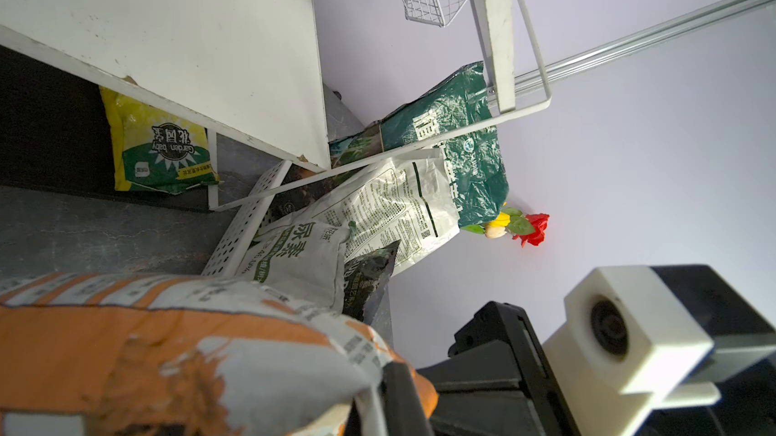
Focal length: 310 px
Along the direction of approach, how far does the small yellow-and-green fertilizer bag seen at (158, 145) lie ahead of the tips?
22.7 centimetres.

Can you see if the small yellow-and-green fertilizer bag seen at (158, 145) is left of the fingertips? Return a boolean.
true

